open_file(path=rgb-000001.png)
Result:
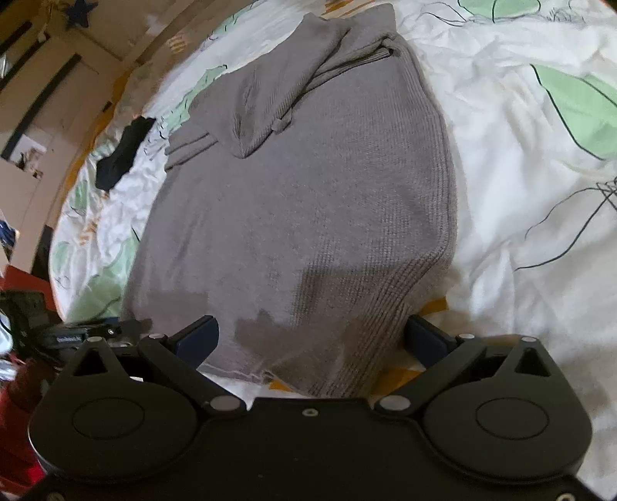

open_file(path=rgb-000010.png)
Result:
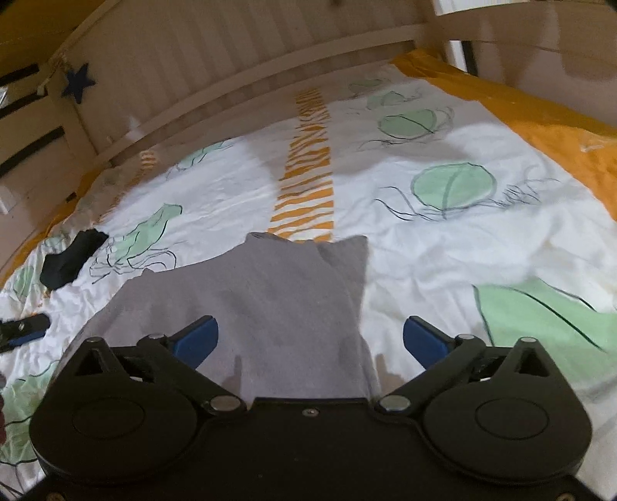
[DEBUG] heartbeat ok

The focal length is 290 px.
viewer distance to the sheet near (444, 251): 25.0 centimeters
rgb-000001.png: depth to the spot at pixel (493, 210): 14.0 centimeters
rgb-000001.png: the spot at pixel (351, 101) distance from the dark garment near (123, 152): 75.2 centimeters
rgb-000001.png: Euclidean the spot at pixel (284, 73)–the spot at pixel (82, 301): 48.7 centimeters
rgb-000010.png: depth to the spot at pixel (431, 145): 45.1 centimeters
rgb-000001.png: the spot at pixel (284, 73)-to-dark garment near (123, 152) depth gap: 37.1 centimeters
